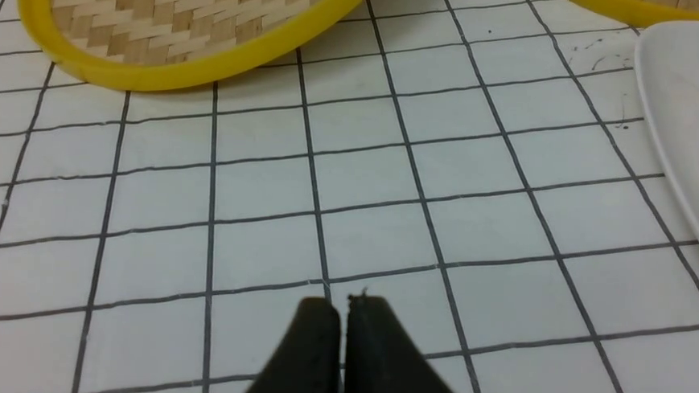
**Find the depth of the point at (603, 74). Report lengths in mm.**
Approx. 390 millimeters.

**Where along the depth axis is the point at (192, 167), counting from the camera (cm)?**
Approx. 34 centimeters.

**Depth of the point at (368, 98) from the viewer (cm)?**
Approx. 37 centimeters.

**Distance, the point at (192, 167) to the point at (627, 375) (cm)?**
Approx. 20 centimeters.

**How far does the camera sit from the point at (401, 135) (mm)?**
Approx. 354 millimeters.

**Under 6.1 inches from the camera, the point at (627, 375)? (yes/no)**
No.

